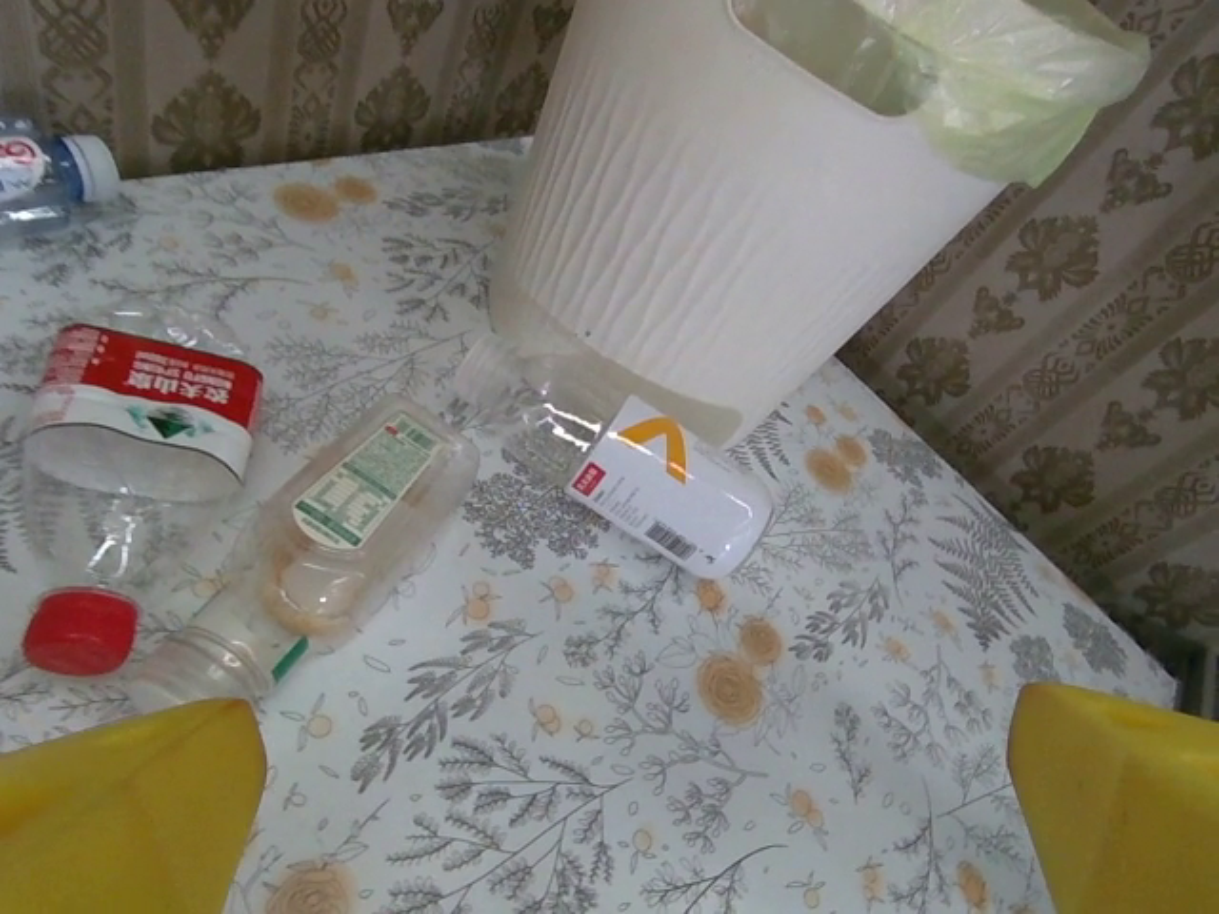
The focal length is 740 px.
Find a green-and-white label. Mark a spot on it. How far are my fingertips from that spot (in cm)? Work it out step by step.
Where the fingertips would meet: pixel (630, 729), depth ≈ 9.4 cm
Green-and-white label: pixel (364, 503), depth ≈ 30.4 cm
Forward = object depth - fingertip depth = 30.4 - 9.4 = 21.0 cm
Right of the fingertips ≈ -10.5 cm
Down from the fingertips ≈ -1.6 cm
Distance = sqrt(forward^2 + right^2 + down^2) = sqrt(21.0^2 + (-10.5)^2 + (-1.6)^2) = 23.5 cm
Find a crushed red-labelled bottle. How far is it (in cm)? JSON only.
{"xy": [143, 408], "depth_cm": 31.0}
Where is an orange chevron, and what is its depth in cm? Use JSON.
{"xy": [659, 429], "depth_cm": 39.8}
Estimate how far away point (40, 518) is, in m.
0.303
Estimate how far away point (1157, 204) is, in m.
0.535
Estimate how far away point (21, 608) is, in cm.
28.1
